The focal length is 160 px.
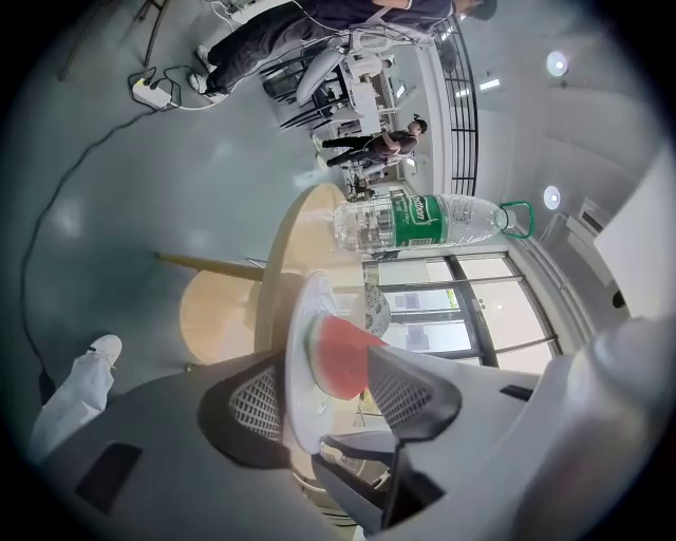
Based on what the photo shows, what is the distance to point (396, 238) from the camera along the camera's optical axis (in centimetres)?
21.7

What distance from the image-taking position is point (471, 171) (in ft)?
9.226

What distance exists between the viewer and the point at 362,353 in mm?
114

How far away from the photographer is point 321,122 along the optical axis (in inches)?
83.58

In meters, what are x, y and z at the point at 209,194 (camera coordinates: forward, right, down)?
(0.672, -0.669, -0.400)

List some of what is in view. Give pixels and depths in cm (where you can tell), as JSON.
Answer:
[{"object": "red watermelon wedge", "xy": [338, 358], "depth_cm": 11.2}, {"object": "white plate", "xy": [298, 350]}, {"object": "large clear water bottle", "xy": [424, 220]}]

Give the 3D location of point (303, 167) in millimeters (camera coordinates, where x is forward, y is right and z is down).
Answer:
(1718, -387, -1243)

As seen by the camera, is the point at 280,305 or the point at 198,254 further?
the point at 198,254

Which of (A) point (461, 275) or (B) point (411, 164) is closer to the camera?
(A) point (461, 275)

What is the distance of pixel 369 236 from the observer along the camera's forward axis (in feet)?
0.739

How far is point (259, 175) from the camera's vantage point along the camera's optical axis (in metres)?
1.037

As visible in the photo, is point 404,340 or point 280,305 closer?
point 280,305

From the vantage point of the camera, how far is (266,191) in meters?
1.122

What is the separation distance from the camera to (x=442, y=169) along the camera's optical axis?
9.527 feet

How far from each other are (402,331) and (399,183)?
16.416ft

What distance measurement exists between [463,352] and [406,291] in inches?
62.46

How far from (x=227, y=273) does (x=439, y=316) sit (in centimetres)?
323.0

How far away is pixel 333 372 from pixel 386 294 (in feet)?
11.100
